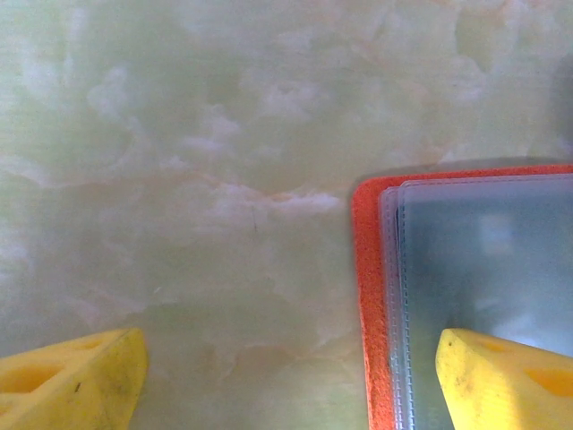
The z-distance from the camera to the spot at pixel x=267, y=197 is 0.101 metres.
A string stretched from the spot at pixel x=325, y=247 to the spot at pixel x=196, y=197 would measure 0.039 metres.
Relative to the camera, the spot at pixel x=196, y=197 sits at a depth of 0.099 metres.
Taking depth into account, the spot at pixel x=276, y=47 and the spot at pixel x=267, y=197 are 0.045 metres apart.
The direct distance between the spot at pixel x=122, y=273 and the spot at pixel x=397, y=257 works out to 0.077 metres.
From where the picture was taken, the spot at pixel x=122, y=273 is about 0.096 metres away.
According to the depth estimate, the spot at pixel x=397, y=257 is 0.101 metres from the camera.
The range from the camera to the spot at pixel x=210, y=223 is 0.099 metres.
